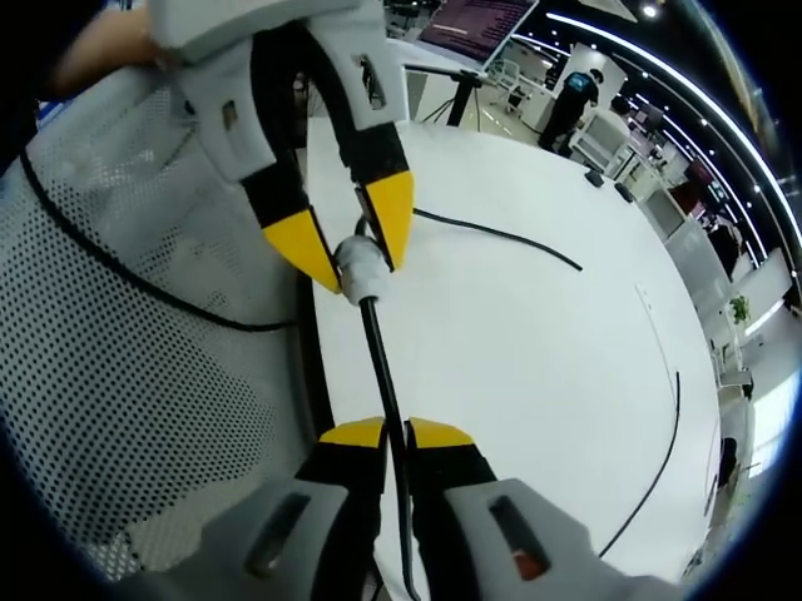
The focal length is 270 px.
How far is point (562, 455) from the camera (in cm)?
19.9
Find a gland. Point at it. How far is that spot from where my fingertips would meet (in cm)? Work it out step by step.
Where the fingertips would meet: pixel (408, 425), depth ~ 12.5 cm
Gland: pixel (355, 267), depth ~ 10.9 cm
Ahead = object depth - fingertip depth = 10.9 - 12.5 = -1.6 cm
Right of the fingertips ~ -2.3 cm
Down from the fingertips ~ -7.7 cm
Straight-line distance = sqrt(ahead**2 + right**2 + down**2) = sqrt((-1.6)**2 + (-2.3)**2 + (-7.7)**2) = 8.2 cm
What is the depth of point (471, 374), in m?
0.22
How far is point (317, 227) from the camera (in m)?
0.10
